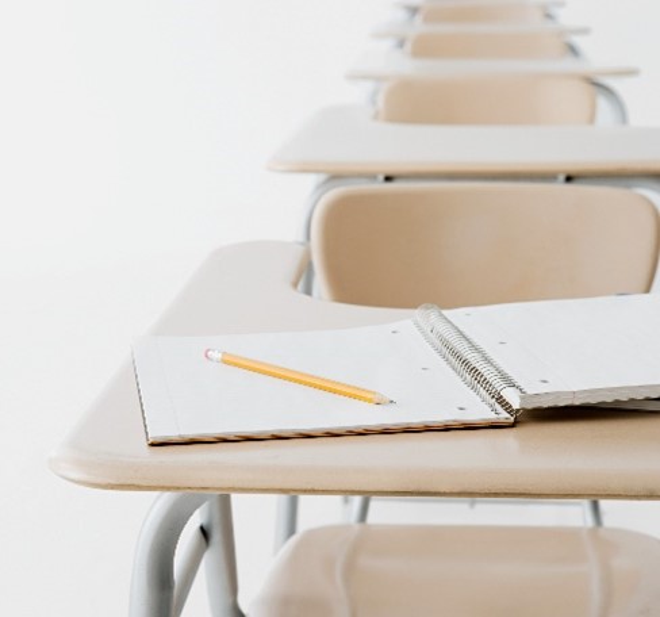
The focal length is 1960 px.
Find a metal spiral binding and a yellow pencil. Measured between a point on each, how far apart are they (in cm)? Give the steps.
Metal spiral binding: pixel (467, 359), depth ≈ 117.3 cm
Yellow pencil: pixel (298, 376), depth ≈ 115.7 cm
Offset across the image ≈ 10.1 cm
Depth offset = 117.3 − 115.7 = 1.6 cm
Straight-line distance = √(offset across the image² + depth offset²) = √(10.1² + 1.6²) = 10.2 cm
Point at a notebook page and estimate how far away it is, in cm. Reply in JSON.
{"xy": [294, 405], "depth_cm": 113.1}
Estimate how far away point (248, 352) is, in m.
1.212
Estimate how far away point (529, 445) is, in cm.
109.2
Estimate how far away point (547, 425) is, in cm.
111.7
